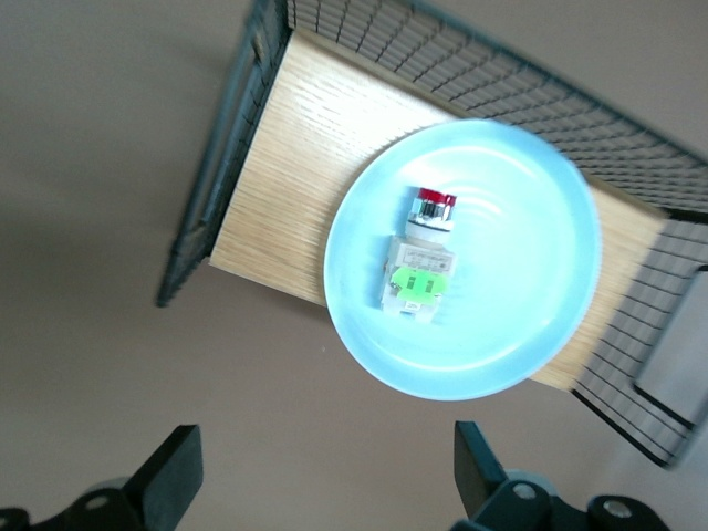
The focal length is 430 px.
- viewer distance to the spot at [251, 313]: 0.454m
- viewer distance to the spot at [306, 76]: 0.250m
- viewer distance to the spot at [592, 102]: 0.186m
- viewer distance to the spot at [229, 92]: 0.171m
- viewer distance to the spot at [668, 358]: 0.546m
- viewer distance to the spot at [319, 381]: 0.487m
